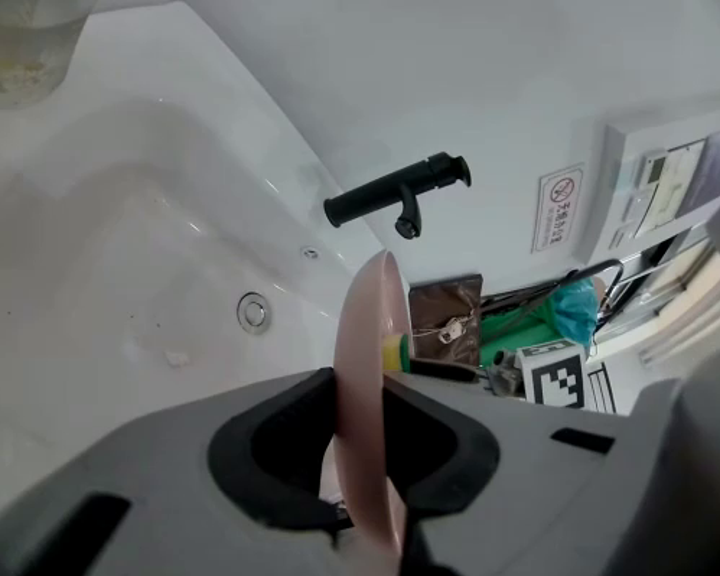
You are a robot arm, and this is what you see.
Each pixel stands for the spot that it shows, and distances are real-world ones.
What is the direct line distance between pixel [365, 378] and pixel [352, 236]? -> 29.3 centimeters.
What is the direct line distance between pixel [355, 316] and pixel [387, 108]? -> 31.0 centimeters.
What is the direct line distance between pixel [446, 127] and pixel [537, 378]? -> 34.6 centimeters.
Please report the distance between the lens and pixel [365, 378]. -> 9.6 centimeters.
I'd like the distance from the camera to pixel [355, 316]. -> 10.6 centimeters.
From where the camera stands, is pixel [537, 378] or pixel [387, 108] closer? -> Pixel [537, 378].
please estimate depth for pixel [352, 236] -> 35.9 centimeters.
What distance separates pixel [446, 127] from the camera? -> 27.2 centimeters.
